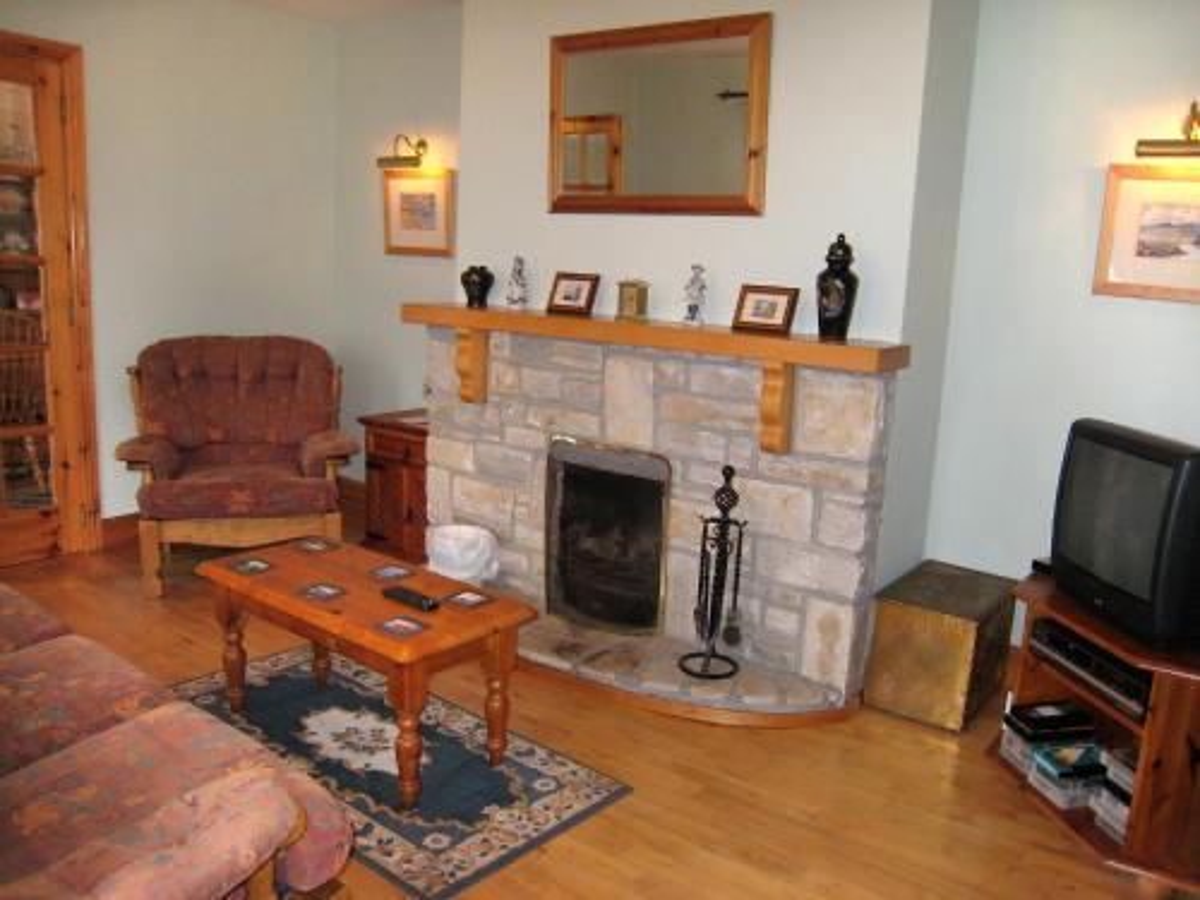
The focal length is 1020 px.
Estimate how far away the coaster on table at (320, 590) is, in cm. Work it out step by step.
Edge pixels: (302, 590), (343, 593)
True size ≈ 11.5 cm
Apparent size = √((343 - 302)² + (593 - 590)²) = 41 px
Depth = focal length × true size / apparent size = 1020 × 11.5 / 41 = 286.1 cm
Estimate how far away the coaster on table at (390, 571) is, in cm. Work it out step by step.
Edge pixels: (375, 575), (410, 568)
True size ≈ 11.0 cm
Apparent size = √((410 - 375)² + (575 - 568)²) = 36 px
Depth = focal length × true size / apparent size = 1020 × 11.0 / 36 = 311.7 cm
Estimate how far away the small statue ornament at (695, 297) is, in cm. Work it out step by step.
Edge pixels: (696, 263), (695, 322)
True size ≈ 20.3 cm
Apparent size = √((696 - 695)² + (322 - 263)²) = 59 px
Depth = focal length × true size / apparent size = 1020 × 20.3 / 59 = 350.9 cm
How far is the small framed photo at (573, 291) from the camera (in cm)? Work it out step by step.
Edge pixels: (549, 293), (596, 293)
True size ≈ 17.7 cm
Apparent size = 596 - 549 = 47 px
Depth = focal length × true size / apparent size = 1020 × 17.7 / 47 = 384.1 cm
